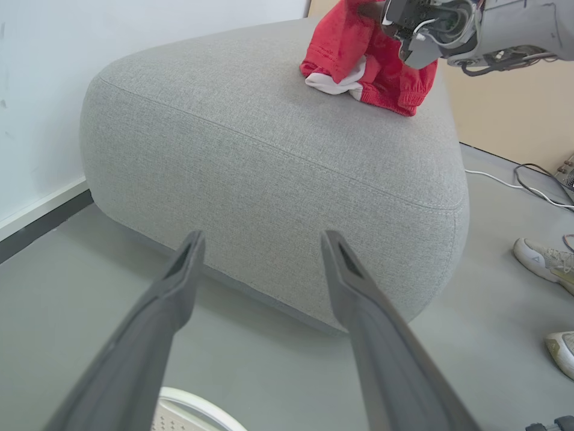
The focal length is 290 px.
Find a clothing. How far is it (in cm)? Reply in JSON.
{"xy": [352, 64], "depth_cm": 35.5}
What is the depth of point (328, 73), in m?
0.36
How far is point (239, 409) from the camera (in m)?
0.42
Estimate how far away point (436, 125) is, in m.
0.41
